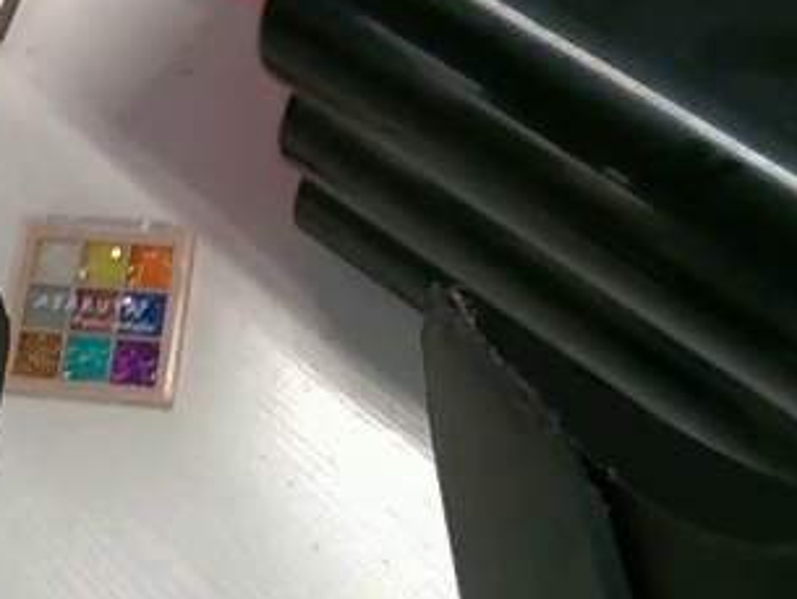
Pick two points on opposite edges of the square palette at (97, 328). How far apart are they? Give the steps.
Physical size ≈ 7.1 cm
Edges: (91, 397), (107, 220)
Size in pixels = √((107 - 91)² + (397 - 220)²) = 178 px
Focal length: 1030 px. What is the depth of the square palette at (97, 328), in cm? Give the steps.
Depth = focal length · physical size / size in pixels = 1030 · 7.1 / 178 = 41.1 cm
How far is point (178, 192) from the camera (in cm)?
41.8
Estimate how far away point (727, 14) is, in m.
0.217
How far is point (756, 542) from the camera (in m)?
0.061
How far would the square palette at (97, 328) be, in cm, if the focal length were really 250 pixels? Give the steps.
Depth = focal length · physical size / size in pixels = 250 · 7.1 / 178 = 10.0 cm
